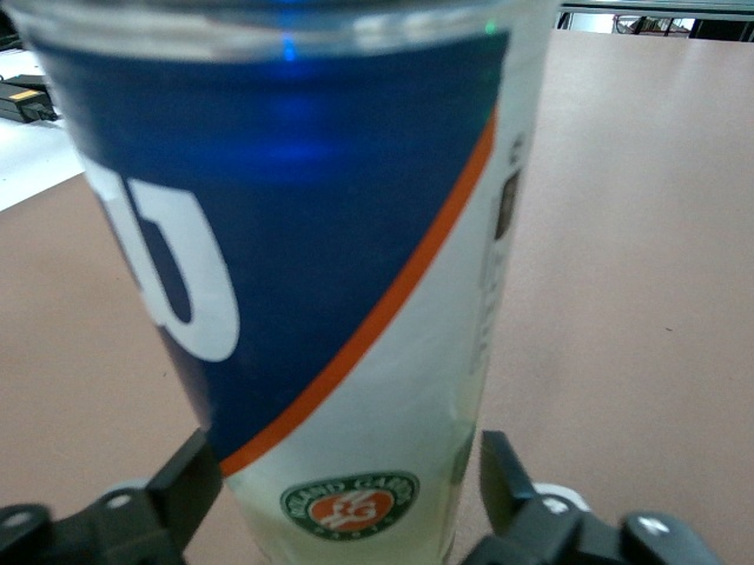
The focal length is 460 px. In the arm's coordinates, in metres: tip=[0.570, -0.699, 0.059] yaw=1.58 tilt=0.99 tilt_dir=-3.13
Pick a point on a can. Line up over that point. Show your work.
Can: pixel (354, 294)
Where the gripper would land: (361, 538)
Gap right in the picture: about 0.007 m
Gap up in the picture: about -0.023 m (measured parallel to the ground, though from here the point appears above the landing spot)
Picture right, in the arm's axes = (cos(yaw), sin(yaw)) = (cos(1.58), sin(1.58)) = (-0.009, 1.000)
Picture up, in the arm's axes = (-sin(yaw), cos(yaw)) = (-1.000, -0.009)
Move = gap right * picture right + gap up * picture up = 0.007 * (-0.009, 1.000) + (-0.023) * (-1.000, -0.009) = (0.023, 0.007) m
Goal = tip + move = (0.570, -0.699) + (0.023, 0.007) = (0.593, -0.692) m
Distance to move = sqrt(0.023^2 + 0.007^2) = 0.024 m
Lined up before the move (within 0.02 m)? 0.024 >= 0.02, so no
